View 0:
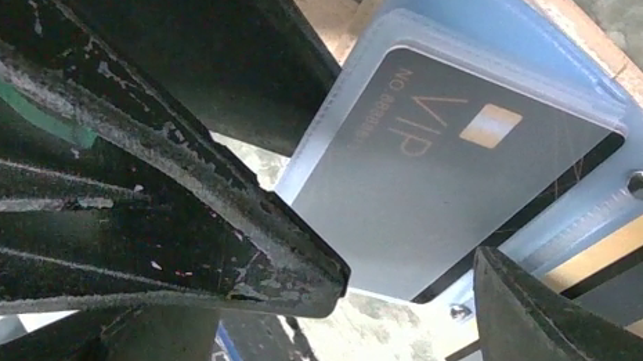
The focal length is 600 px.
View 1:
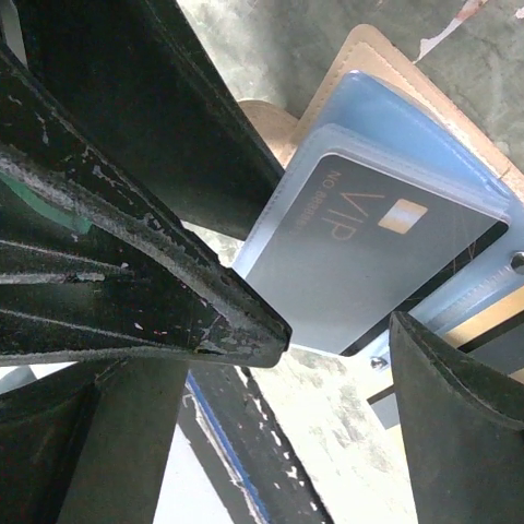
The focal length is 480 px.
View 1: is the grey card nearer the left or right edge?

right

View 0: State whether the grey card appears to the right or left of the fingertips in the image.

right

